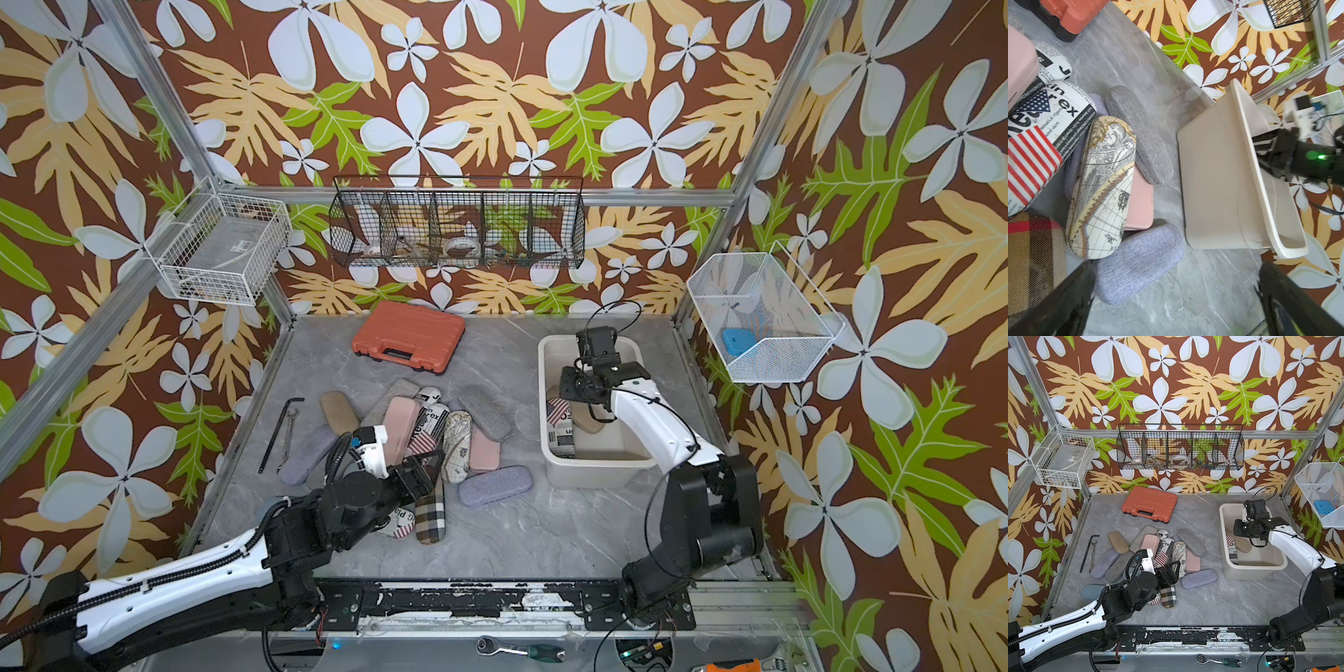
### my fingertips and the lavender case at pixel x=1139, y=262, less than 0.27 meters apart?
yes

